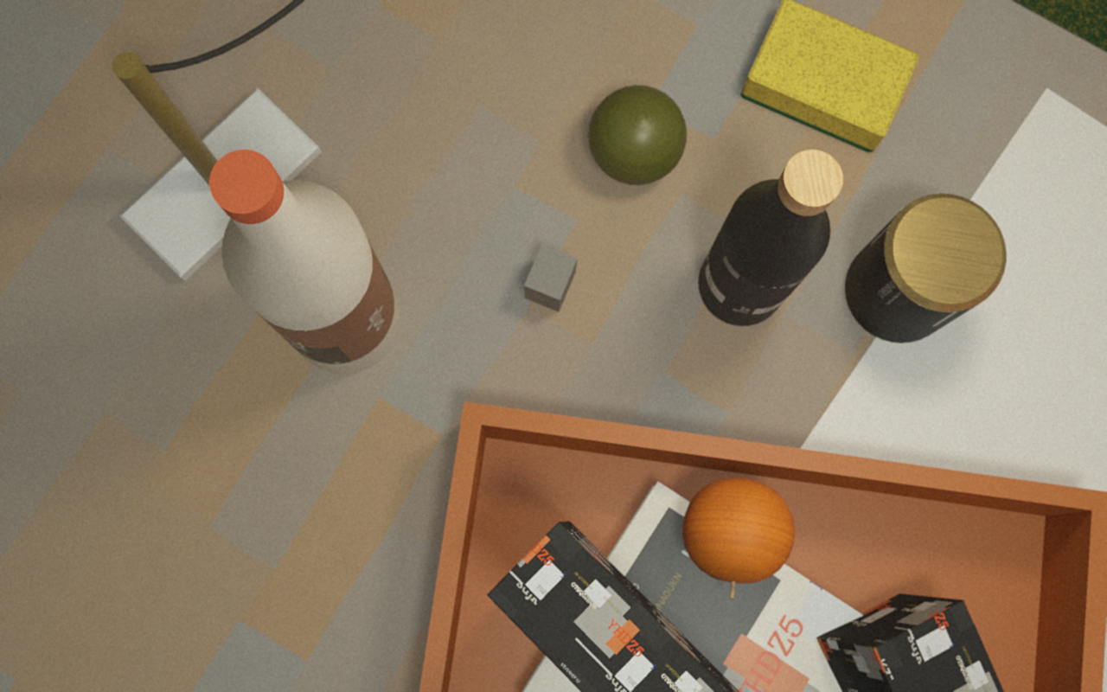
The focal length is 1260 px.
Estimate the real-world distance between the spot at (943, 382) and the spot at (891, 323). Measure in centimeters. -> 7.5 cm
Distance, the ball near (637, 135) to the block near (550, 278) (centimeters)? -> 10.9 cm
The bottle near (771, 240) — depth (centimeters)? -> 69.7 cm
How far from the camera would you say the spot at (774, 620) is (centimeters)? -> 78.7 cm
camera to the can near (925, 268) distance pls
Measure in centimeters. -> 75.4 cm
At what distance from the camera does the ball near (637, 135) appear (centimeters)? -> 81.6 cm
